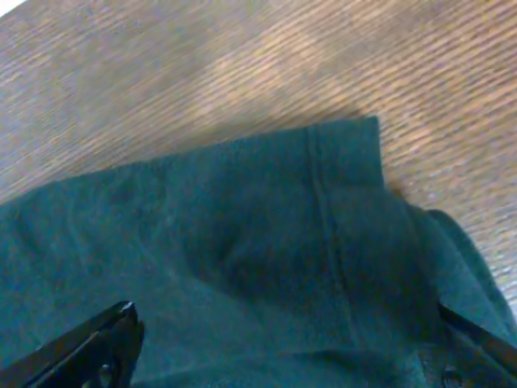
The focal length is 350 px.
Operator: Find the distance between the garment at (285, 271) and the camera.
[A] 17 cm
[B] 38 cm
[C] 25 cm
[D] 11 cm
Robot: D
